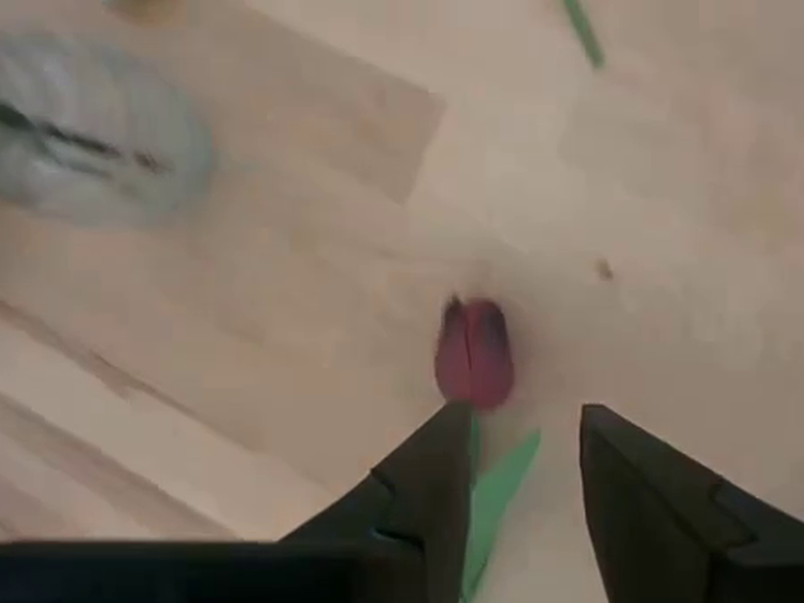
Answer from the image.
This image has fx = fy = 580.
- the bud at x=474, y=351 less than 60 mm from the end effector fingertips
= No.
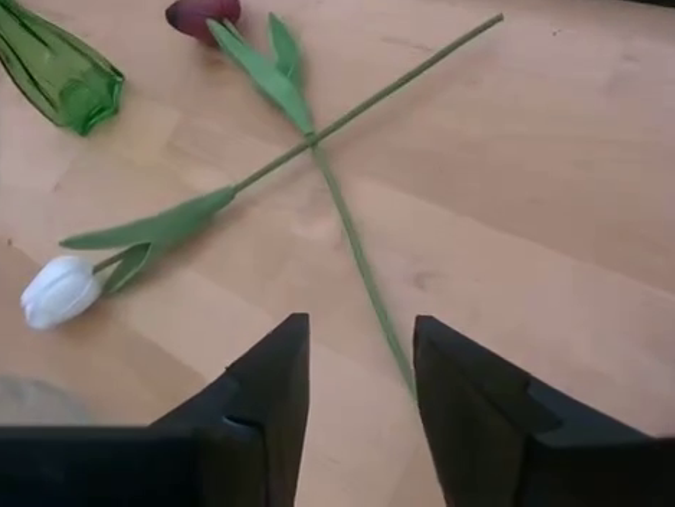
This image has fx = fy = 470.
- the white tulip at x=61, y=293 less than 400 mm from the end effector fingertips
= Yes.
